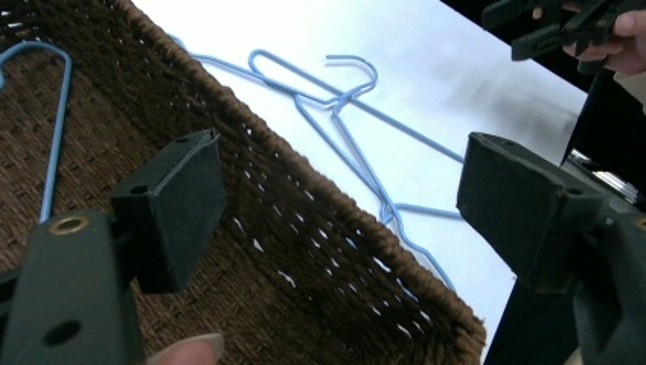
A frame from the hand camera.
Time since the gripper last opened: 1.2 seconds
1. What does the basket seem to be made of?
It seems to be made of a brown woven material, like wicker.
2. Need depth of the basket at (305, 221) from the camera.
About 0.163 m.
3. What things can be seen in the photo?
There is a brown woven basket, some blue hangers, a white surface, dark gripper jaws and parts of a person's fingers.
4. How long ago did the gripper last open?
The gripper last opened 1.2 seconds ago.
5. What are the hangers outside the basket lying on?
They are lying on a white surface next to the basket.
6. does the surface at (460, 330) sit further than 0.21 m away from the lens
No.
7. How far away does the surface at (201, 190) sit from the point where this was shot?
About 0.092 m.
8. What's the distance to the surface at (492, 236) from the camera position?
About 0.092 m.
